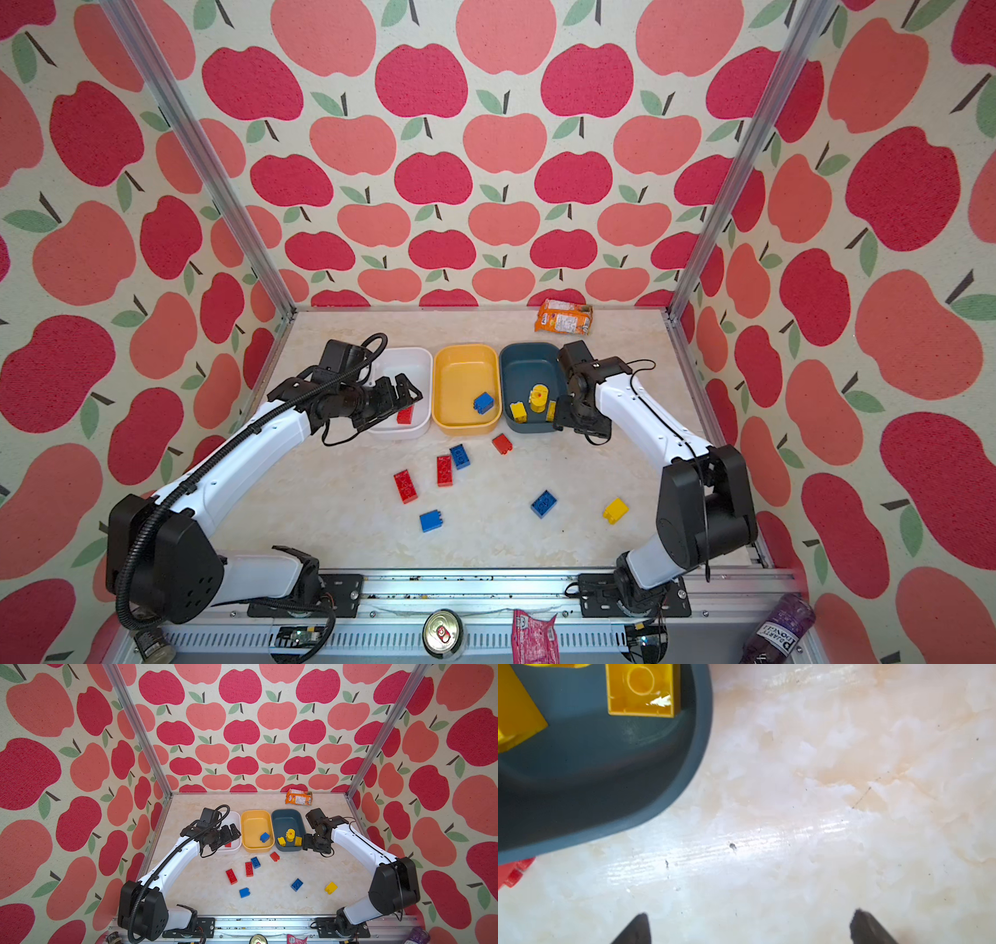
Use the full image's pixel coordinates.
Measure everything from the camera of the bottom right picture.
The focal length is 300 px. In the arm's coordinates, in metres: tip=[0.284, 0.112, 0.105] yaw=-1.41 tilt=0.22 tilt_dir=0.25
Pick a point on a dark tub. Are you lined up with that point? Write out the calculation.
Dark tub: at (645, 802)
Where the gripper would land: (750, 809)
Gap right in the image: about -0.042 m
Gap up in the image: about 0.029 m
Image right, in the arm's axes = (cos(yaw), sin(yaw)) = (cos(-1.41), sin(-1.41)) = (0.160, -0.987)
Image up, in the arm's axes = (-sin(yaw), cos(yaw)) = (0.987, 0.160)
Move = gap right * image right + gap up * image up = -0.042 * (0.160, -0.987) + 0.029 * (0.987, 0.160) = (0.022, 0.046) m
Target = tip + move = (0.284, 0.112) + (0.022, 0.046) = (0.306, 0.158) m
Length of the move = sqrt(0.022^2 + 0.046^2) = 0.051 m
Lined up (within 0.02 m)? 0.051 >= 0.02, so no
